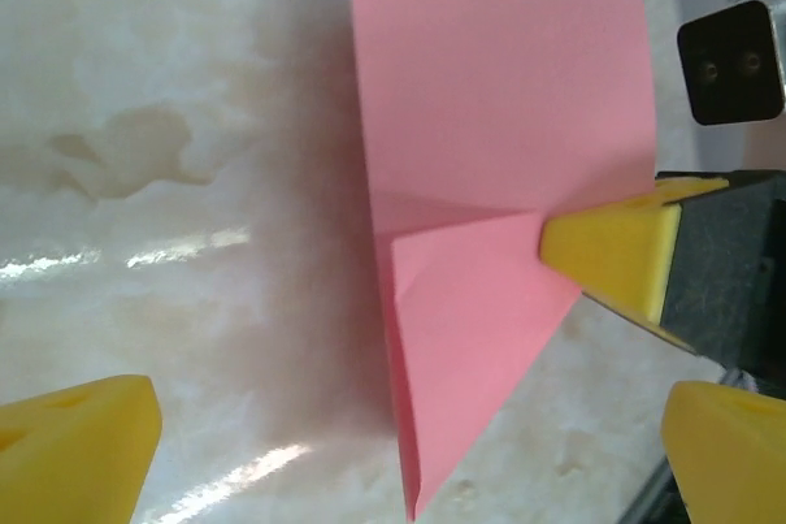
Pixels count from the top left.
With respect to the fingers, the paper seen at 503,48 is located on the right.
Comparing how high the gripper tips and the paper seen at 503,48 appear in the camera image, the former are lower.
